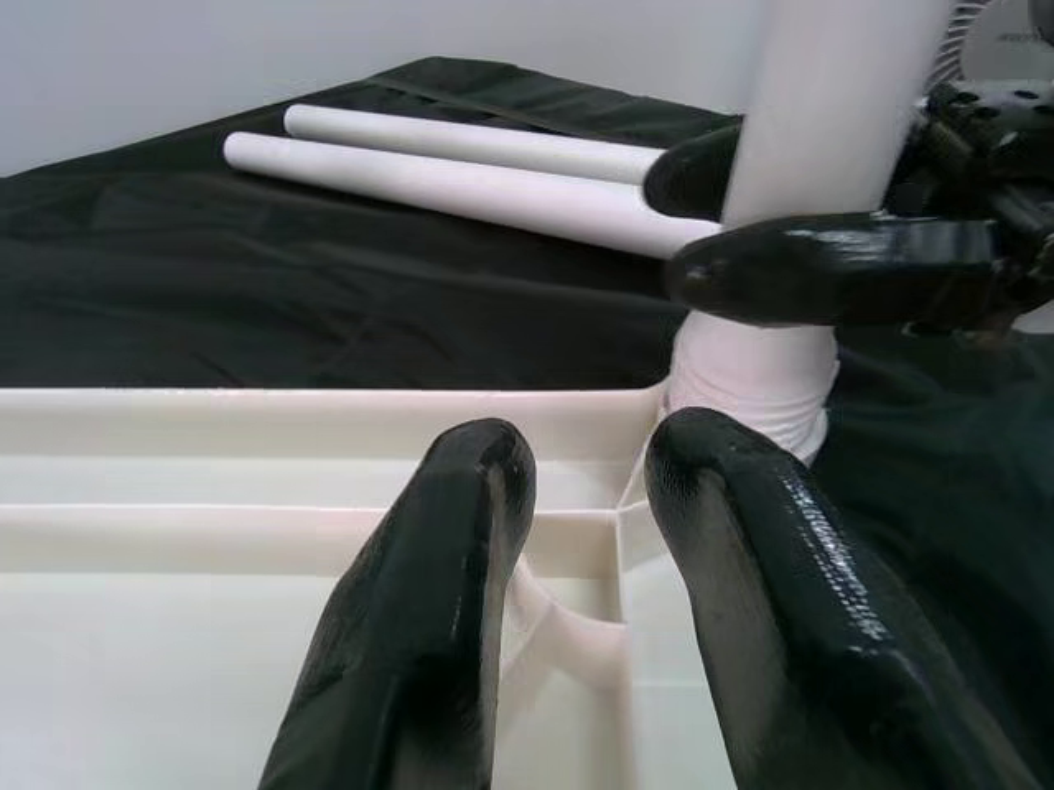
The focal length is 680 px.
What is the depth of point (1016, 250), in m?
0.151
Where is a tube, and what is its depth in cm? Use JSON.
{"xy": [580, 209], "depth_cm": 36.5}
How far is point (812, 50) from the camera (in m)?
0.145
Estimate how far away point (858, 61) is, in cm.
14.3
